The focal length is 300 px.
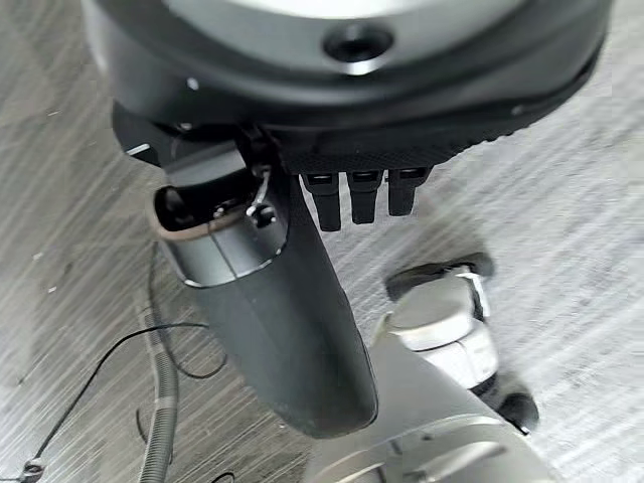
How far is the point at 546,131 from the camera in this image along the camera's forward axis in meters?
0.529

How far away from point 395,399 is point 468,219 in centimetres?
47.1

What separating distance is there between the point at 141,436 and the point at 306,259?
1.063 metres

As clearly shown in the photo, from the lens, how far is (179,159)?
70 mm

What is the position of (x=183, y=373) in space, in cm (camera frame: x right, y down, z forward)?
(-36.2, 32.3, 80.9)

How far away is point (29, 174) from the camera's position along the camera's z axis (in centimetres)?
91.0

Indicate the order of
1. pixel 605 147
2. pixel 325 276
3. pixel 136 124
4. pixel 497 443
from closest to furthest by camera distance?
pixel 136 124, pixel 325 276, pixel 497 443, pixel 605 147

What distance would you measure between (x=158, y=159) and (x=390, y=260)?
58.6 cm

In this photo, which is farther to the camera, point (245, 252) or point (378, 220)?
point (378, 220)

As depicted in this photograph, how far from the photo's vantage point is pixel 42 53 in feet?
2.839

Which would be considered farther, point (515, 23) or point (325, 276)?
point (325, 276)

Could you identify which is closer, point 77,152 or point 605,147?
point 605,147

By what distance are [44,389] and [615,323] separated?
58.93 inches

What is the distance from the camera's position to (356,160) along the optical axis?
0.076 metres

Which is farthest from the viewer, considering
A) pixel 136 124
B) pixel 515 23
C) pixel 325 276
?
pixel 325 276

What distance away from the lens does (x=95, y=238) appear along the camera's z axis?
2.807ft

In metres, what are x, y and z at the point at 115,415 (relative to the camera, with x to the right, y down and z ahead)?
(-0.596, 0.475, 0.885)

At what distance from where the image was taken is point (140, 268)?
2.685ft

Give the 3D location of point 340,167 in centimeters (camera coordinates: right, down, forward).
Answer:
(0.5, -2.2, 8.0)

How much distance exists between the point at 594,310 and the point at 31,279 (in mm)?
1440

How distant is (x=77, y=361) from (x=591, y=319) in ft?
4.211

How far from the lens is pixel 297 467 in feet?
2.446

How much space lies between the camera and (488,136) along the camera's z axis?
2.45 inches
